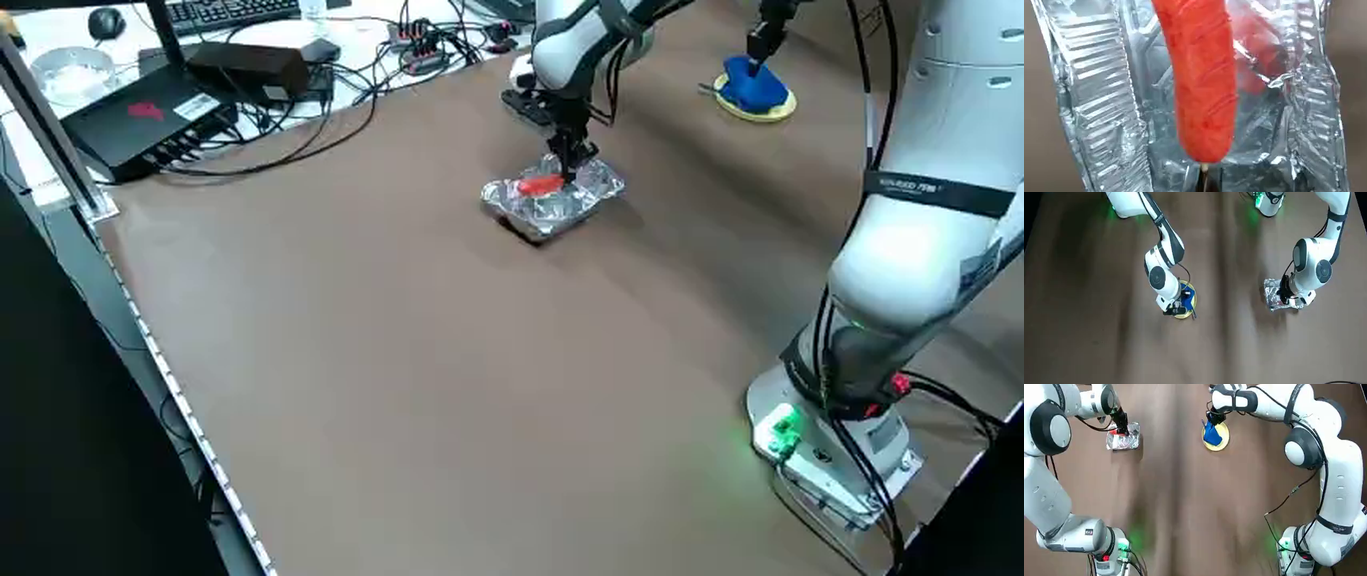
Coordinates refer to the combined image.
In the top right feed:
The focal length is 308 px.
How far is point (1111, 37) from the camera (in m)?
0.182
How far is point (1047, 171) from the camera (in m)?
0.242
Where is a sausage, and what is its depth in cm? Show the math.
Position in the image: (1194, 48)
Edges: (1168, 53), (1233, 39)
Size in pixels = √((1233 − 1168)² + (53 − 39)²) = 66 px
Actual size ≈ 2.4 cm
Depth = focal length × actual size / size in pixels = 308 × 2.4 / 66 = 11.2 cm
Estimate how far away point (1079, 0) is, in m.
0.167
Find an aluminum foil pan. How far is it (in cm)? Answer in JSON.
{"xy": [1094, 56], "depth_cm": 17.5}
